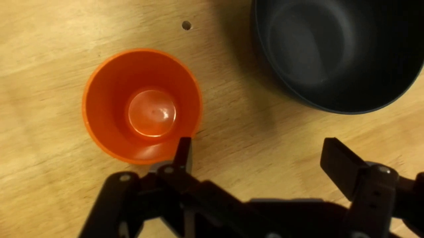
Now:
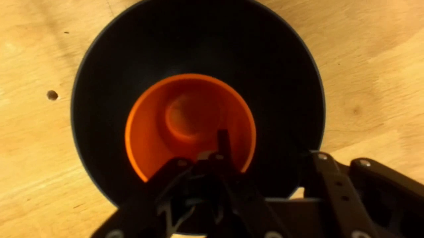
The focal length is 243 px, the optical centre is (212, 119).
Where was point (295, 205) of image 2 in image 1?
on the gripper
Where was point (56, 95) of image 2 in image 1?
[190, 25]
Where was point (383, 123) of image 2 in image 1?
out of view
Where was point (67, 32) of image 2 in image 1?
out of view
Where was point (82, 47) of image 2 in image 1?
out of view
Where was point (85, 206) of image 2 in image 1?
[207, 132]
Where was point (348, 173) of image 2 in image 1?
on the gripper
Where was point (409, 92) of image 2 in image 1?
out of view
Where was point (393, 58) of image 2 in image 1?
out of view
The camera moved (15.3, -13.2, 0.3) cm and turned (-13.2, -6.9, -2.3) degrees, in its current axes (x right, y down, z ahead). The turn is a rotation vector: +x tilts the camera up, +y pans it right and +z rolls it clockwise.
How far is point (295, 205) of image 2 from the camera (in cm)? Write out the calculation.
Match in image 1: it moves with the camera, so can't triangulate
Estimated depth ≈ 9.4 cm
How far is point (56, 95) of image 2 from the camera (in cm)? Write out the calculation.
Match in image 1: (190, 25)
Lens distortion: small
With the camera's turn undone = (190, 25) rotated by (13.2, 6.9, 2.3) degrees = (224, -47)
Parallax in x = 224 − 56 = 168 px
Pixels from centre = 224 − 212 = 12 px
Depth = (focal length × move right − pixels from centre × move ahead) / parallax = (243 × 15.3 − 12 × 0.3) / 168 = (3717.9 − 3.6) / 168 = 3714.3 / 168 = 22.1 cm
